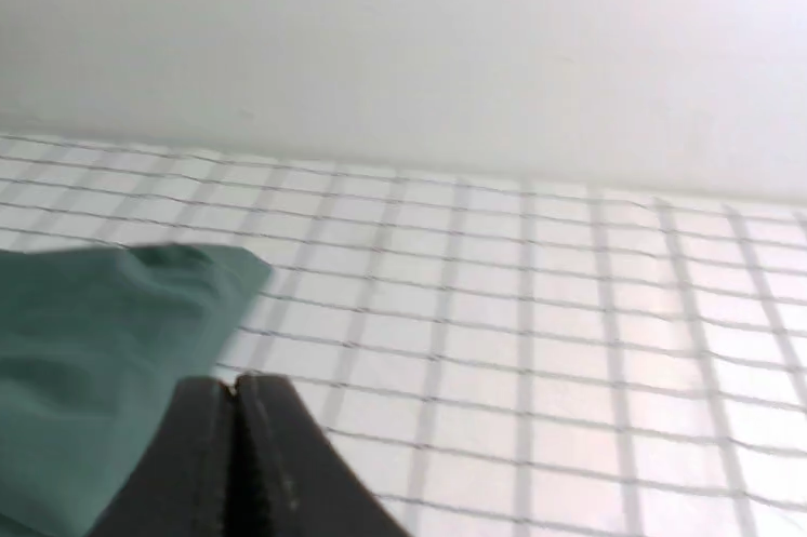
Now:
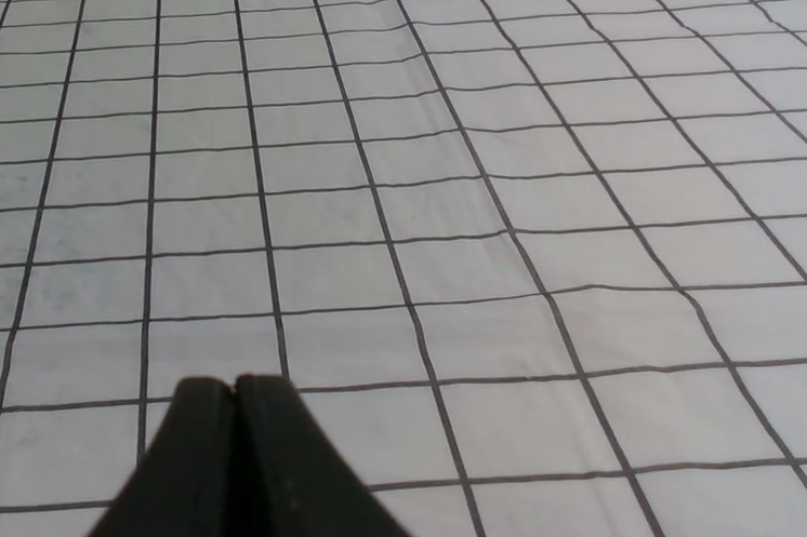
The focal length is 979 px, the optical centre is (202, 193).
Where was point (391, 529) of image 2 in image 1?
on the gripper
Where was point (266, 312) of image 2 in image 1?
out of view
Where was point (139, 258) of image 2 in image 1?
out of view
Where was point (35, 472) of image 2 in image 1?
out of view
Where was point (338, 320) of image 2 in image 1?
out of view
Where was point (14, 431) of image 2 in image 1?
out of view
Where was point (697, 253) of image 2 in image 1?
out of view
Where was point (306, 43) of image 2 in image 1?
[592, 353]
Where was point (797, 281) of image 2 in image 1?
out of view
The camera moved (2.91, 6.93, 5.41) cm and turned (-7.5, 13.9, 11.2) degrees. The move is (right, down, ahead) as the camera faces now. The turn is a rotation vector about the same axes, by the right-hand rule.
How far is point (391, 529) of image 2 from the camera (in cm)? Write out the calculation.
In image 1: it moves with the camera, so can't triangulate
Depth by eye ~ 8.1 cm
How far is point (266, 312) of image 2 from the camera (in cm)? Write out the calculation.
In image 1: out of view, so can't triangulate
Depth by eye ~ 36.7 cm
